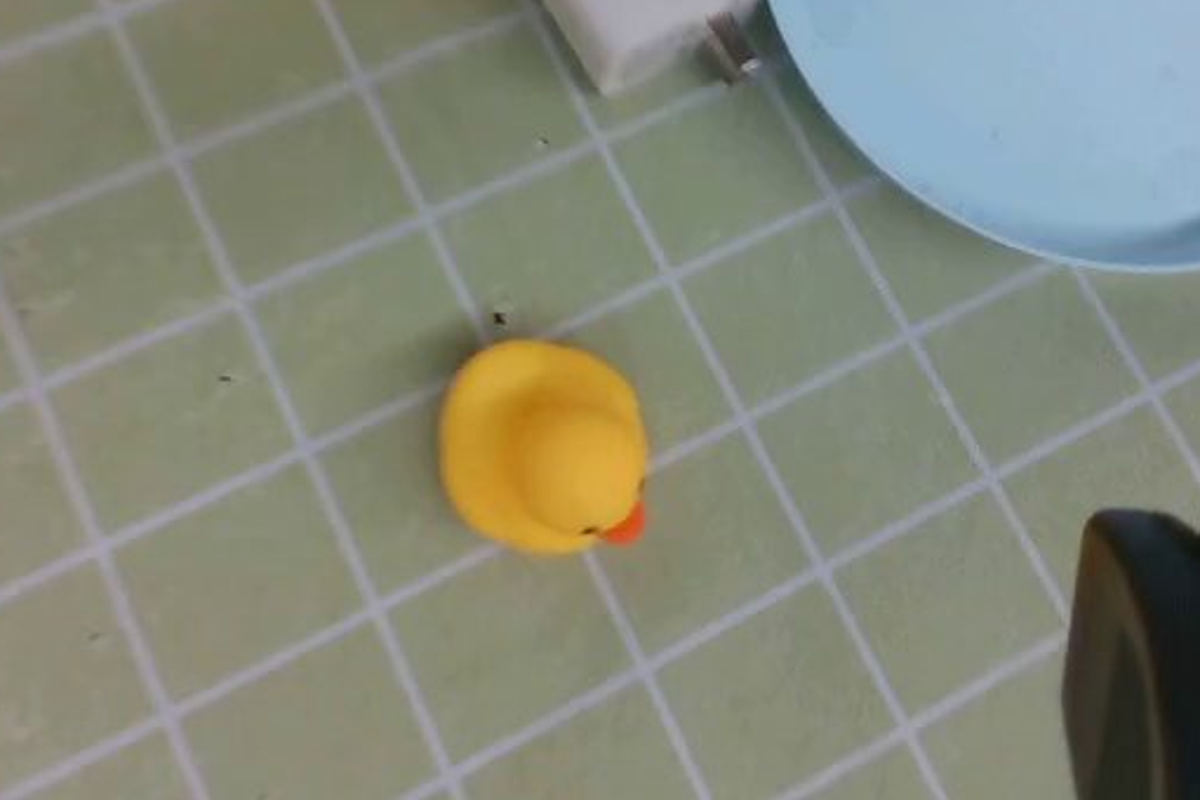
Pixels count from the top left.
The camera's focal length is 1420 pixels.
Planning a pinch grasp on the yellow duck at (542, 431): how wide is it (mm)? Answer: 47 mm.
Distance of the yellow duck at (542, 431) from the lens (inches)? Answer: 11.9 in.
